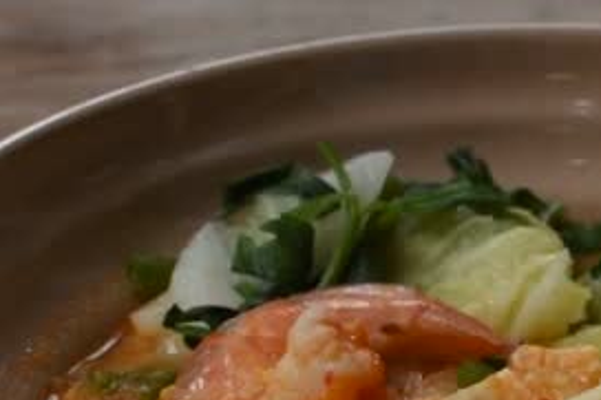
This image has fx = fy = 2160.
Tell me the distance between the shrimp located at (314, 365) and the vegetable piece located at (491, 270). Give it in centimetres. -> 5.2
